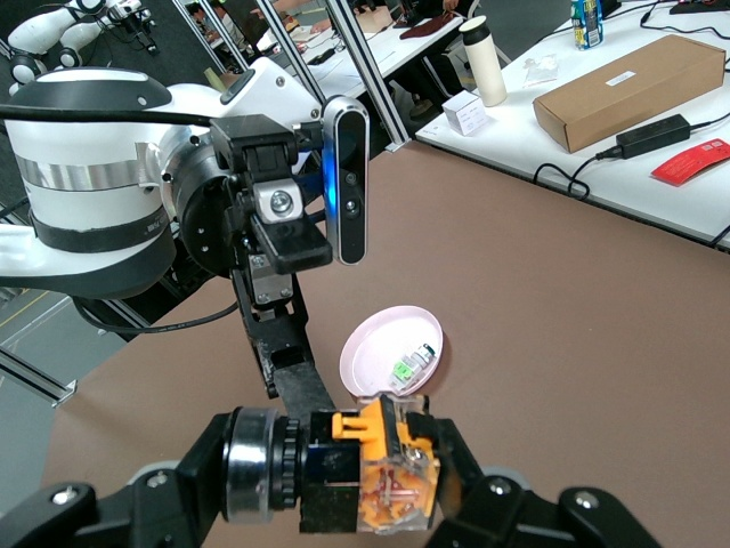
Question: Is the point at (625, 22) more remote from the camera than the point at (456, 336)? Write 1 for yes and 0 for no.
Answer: 1

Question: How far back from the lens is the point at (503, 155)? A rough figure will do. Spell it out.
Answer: ninety-nine centimetres

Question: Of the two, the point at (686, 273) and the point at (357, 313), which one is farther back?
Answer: the point at (357, 313)

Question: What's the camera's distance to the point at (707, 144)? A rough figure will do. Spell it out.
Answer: seventy-two centimetres

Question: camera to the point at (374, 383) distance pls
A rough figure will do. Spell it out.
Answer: seventy centimetres

